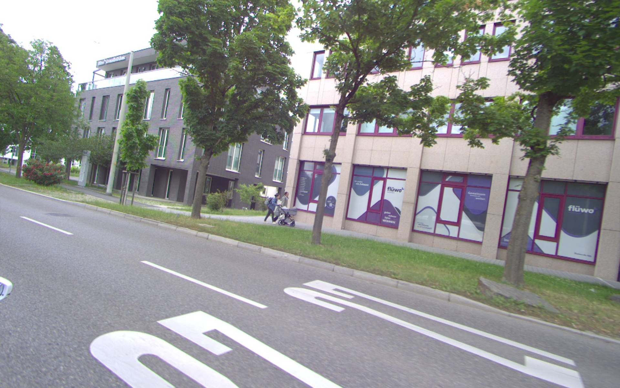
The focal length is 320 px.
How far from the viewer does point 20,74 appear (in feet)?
68.6

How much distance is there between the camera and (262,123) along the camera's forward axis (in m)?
13.1

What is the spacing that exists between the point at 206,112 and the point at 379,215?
32.1 feet

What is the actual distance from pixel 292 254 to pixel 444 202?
988cm

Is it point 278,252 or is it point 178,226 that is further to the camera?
point 178,226

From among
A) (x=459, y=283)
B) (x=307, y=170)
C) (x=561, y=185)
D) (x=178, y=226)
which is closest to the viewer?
(x=459, y=283)

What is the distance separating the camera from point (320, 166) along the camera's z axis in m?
19.3

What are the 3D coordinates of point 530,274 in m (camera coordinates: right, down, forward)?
(6.36, 2.01, 9.26)

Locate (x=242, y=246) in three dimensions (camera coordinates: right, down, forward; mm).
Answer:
(-1902, 1175, 8855)

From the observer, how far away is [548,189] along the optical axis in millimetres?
12971

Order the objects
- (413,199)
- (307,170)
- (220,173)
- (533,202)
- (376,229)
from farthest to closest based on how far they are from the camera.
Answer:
1. (220,173)
2. (307,170)
3. (376,229)
4. (413,199)
5. (533,202)

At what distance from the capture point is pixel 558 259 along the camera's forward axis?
1261cm

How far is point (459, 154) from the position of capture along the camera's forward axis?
48.3 ft

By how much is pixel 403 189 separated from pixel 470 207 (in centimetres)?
317

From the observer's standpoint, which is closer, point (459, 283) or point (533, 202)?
point (459, 283)

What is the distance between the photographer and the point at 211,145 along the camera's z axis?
497 inches

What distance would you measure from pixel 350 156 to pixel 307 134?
346cm

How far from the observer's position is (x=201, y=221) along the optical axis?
38.8 ft

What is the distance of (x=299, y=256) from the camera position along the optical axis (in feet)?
26.4

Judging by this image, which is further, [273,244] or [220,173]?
[220,173]

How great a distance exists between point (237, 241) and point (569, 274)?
1172 centimetres

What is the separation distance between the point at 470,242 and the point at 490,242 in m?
0.94

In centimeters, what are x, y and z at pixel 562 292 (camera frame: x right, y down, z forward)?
(599, 205, 760)
